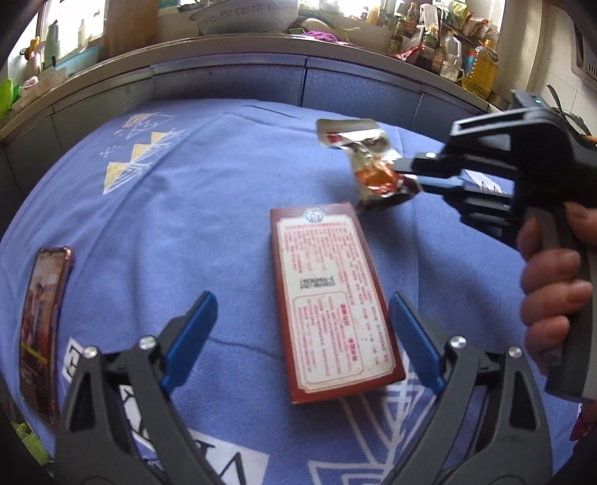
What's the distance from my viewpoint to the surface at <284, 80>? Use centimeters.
46.4 cm or so.
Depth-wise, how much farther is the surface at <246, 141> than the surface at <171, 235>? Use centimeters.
Looks like 9.5 cm.
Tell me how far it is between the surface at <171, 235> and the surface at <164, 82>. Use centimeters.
48.5 cm or so.
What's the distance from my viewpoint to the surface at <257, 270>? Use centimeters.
It's about 14.8 cm away.
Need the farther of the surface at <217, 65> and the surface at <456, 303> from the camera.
The surface at <217, 65> is the more distant one.
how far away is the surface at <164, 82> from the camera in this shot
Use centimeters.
Roughly 38.1 cm.
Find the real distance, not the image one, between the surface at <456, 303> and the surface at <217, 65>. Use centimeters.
59.9 cm
